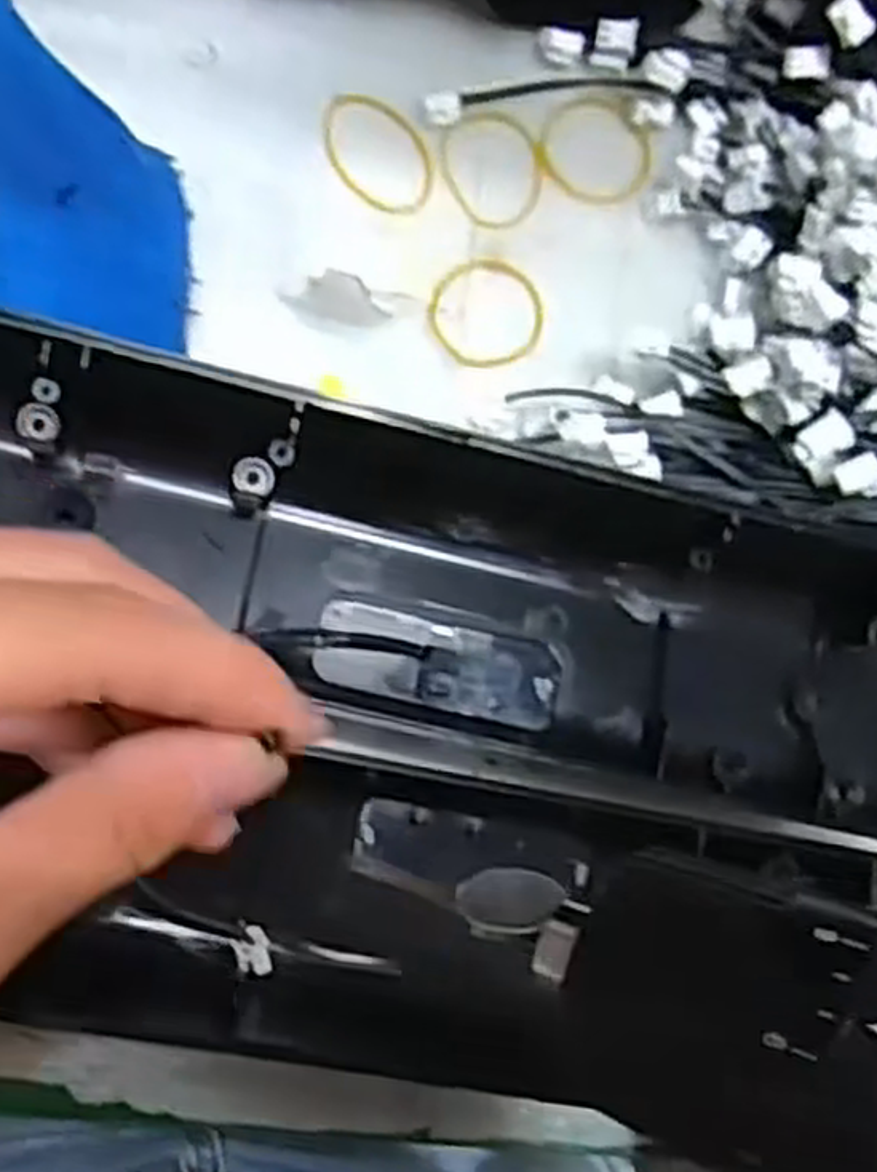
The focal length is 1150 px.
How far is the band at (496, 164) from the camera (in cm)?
30.3
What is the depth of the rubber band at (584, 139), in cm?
30.8
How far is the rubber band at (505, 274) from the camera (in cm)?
30.1
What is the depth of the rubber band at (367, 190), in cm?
29.8
